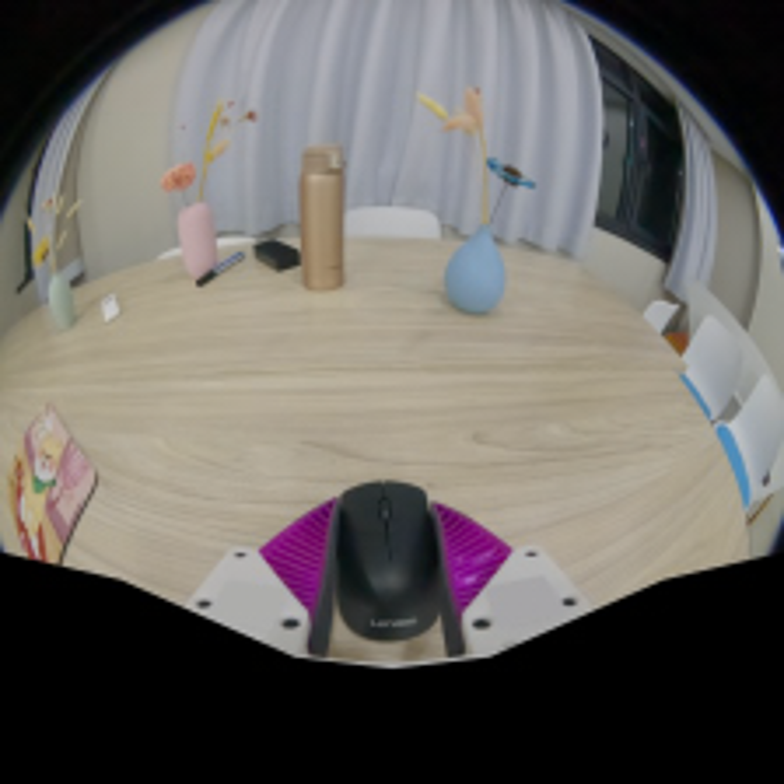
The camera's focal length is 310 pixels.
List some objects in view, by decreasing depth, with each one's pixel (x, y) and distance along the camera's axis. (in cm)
- white chair: [362, 222]; 93.3 cm
- small black box: [278, 257]; 47.1 cm
- pink vase: [194, 222]; 38.0 cm
- blue vase: [474, 278]; 36.7 cm
- gold bottle: [320, 166]; 30.4 cm
- small white object: [243, 593]; 7.0 cm
- small white object: [526, 596]; 6.9 cm

